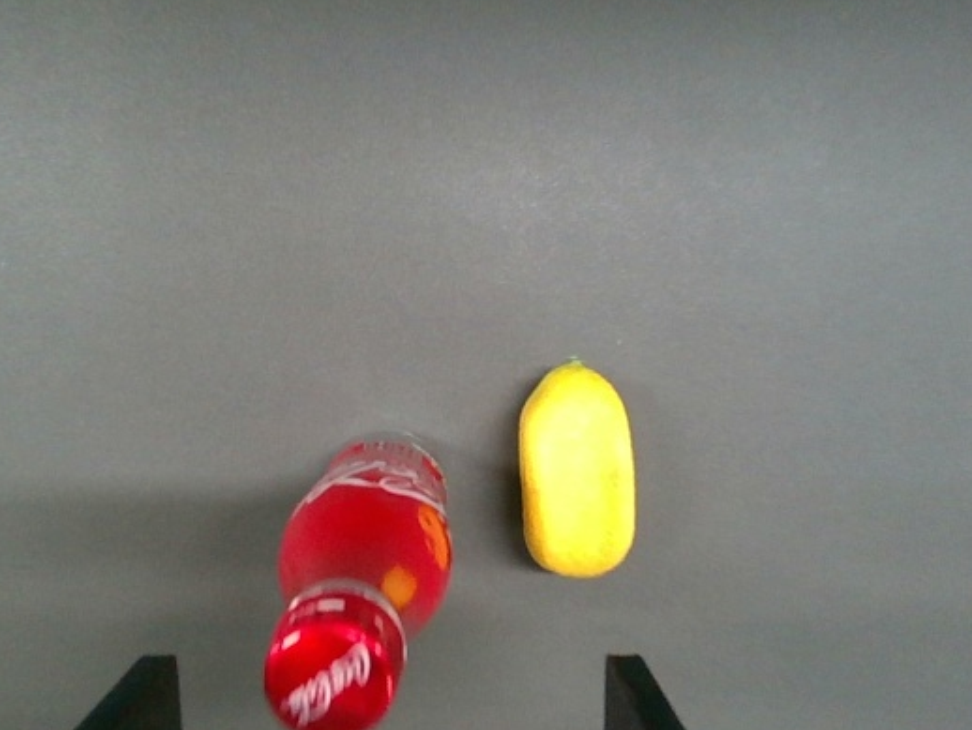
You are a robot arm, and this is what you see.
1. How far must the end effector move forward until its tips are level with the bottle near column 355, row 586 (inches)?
~0.3 inches
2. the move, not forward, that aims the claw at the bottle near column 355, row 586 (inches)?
0.3 inches to the left; 0.6 inches up
